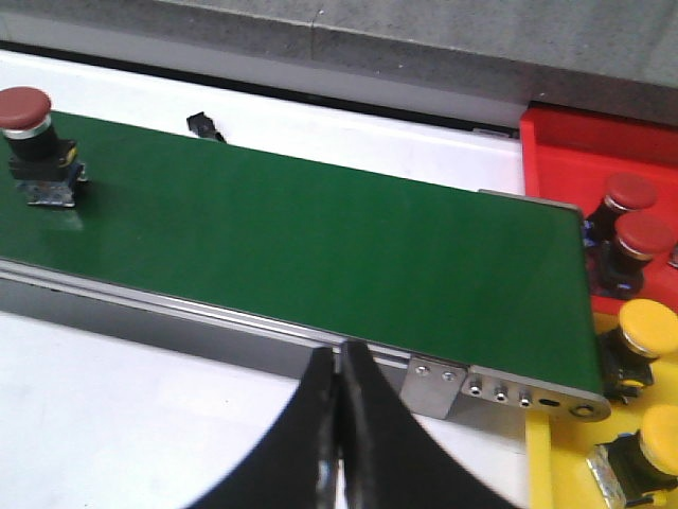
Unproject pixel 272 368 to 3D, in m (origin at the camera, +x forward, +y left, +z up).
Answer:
(0.359, 0.043, -0.087)

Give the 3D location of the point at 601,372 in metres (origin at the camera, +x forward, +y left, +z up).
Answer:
(0.305, -0.154, -0.076)

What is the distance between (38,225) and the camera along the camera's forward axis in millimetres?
349

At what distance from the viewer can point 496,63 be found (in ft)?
1.596

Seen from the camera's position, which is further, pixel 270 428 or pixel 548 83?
pixel 548 83

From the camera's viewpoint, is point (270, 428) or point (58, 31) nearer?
point (270, 428)

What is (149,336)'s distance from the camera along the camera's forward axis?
1.188ft

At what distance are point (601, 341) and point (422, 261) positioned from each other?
130mm

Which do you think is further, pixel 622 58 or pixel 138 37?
pixel 138 37

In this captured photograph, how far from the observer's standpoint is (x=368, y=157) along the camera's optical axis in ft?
1.719

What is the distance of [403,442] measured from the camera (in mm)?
75

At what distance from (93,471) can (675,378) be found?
39.8 cm

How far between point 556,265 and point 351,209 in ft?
0.475

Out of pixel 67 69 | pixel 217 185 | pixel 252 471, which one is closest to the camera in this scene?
pixel 252 471

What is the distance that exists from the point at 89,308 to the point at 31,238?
0.058 meters

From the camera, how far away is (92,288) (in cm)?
32.9

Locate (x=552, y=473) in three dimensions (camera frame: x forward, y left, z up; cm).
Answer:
(32.9, -13.5, -14.4)

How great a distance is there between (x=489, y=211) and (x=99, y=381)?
11.71 inches

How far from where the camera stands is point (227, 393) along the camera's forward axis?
354 mm

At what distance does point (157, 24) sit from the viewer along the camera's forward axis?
0.536 meters

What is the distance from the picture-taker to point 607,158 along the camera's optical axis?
539 mm

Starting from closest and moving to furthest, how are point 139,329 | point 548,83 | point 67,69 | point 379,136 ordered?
1. point 139,329
2. point 548,83
3. point 379,136
4. point 67,69

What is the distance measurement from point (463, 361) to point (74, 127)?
34.2 centimetres
